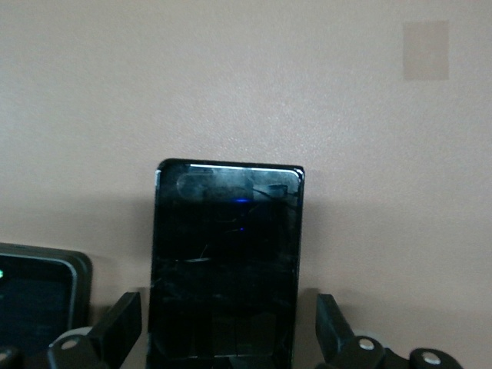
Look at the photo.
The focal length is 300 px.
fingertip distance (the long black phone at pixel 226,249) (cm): 4
